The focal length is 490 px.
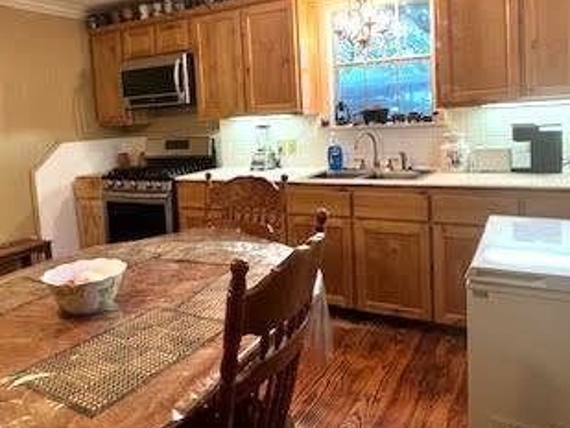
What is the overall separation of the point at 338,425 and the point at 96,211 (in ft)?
9.34

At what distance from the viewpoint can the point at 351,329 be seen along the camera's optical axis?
10.0 ft

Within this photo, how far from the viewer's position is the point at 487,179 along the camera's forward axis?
2.74 m

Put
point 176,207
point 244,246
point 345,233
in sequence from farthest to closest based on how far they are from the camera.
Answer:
point 176,207 → point 345,233 → point 244,246

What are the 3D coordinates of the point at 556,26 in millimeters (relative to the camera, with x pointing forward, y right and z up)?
(2531, 1464, 1024)

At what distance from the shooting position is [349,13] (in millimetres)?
3382

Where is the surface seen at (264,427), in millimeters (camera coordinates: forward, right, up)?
(1234, -50, -498)

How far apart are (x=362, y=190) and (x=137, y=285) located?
1.71m

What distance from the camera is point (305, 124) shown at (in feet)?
12.3

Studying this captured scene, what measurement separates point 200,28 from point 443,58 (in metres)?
1.85

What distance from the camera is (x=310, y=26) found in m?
3.46

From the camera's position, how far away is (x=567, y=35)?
99.0 inches

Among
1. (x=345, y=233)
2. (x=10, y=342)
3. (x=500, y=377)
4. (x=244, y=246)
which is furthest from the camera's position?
(x=345, y=233)

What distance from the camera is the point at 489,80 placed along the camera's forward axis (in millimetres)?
2769

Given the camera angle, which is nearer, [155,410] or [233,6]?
[155,410]

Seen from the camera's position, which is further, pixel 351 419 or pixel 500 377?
pixel 351 419

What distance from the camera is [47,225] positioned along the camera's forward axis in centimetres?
399

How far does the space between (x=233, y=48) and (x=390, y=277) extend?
6.51ft

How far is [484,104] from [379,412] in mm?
1818

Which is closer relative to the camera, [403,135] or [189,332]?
[189,332]

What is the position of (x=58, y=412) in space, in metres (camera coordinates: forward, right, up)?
(0.94, -0.42, -0.36)

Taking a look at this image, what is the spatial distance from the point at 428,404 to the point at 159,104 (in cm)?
290

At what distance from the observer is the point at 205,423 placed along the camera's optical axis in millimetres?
1178
